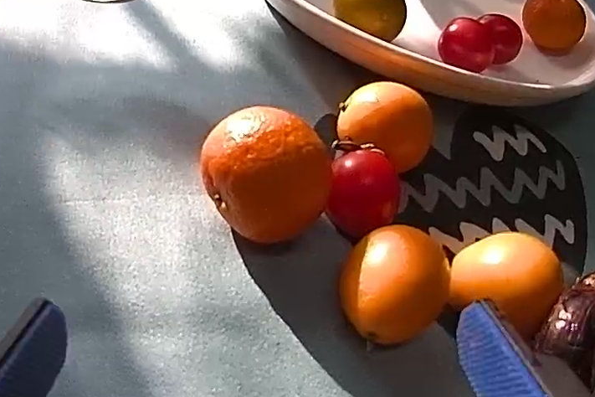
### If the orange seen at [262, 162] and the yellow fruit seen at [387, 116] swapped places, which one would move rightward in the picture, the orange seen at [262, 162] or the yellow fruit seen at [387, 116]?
the orange

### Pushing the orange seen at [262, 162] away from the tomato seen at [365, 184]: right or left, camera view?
left

